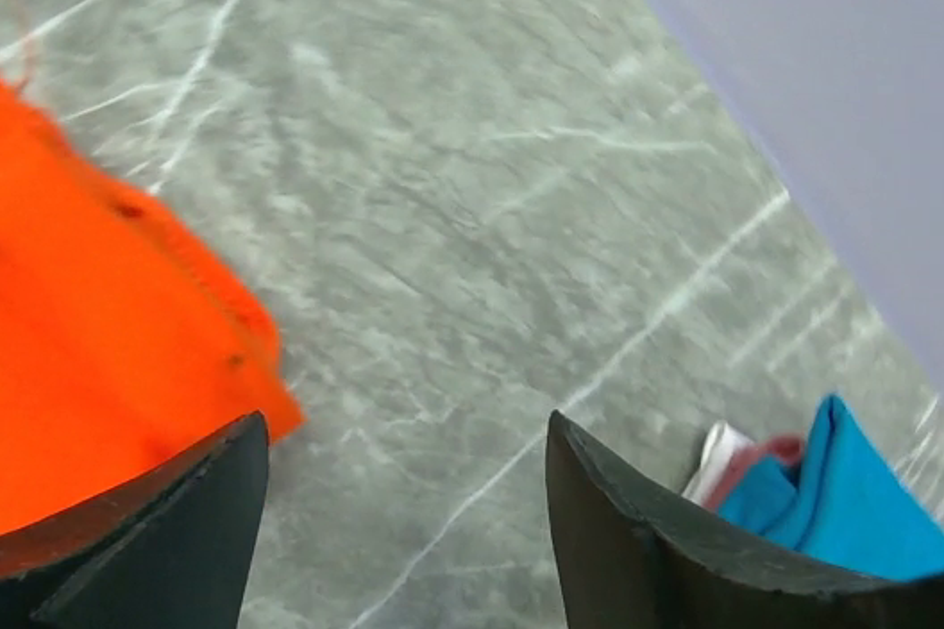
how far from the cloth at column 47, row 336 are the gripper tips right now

9.3 cm

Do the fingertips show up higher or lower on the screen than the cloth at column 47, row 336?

lower

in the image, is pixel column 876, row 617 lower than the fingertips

yes

